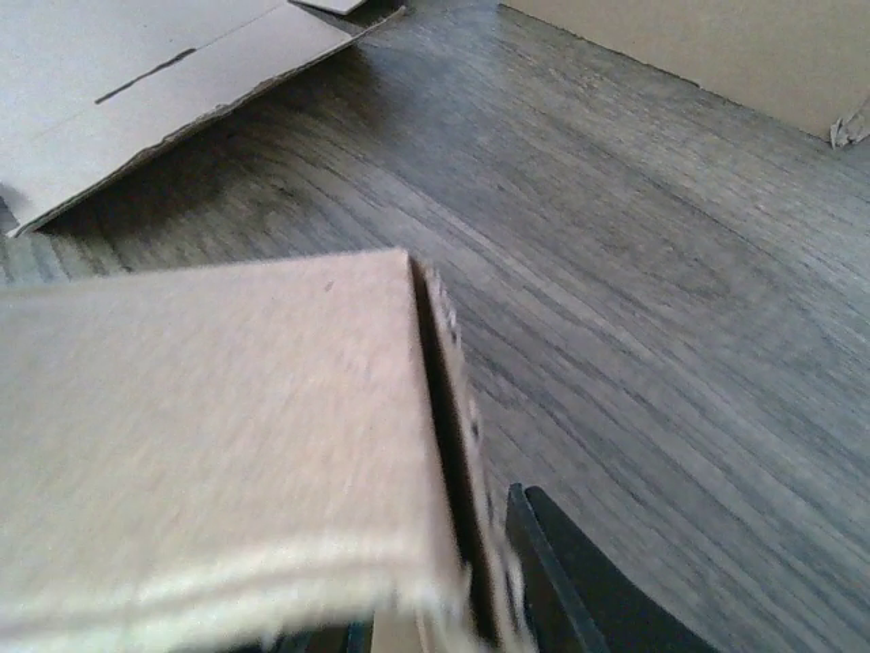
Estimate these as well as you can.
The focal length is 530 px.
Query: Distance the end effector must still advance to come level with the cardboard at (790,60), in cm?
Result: Roughly 14.9cm
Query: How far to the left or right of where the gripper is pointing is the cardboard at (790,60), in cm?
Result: Right 13.0cm
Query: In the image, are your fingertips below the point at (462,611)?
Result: No
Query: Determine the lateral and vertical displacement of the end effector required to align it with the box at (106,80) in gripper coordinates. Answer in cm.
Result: Left 17.8cm / up 7.2cm
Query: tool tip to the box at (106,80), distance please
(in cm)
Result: Roughly 30.3cm
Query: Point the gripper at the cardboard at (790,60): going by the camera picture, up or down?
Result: Up
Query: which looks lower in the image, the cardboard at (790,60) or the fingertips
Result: The fingertips
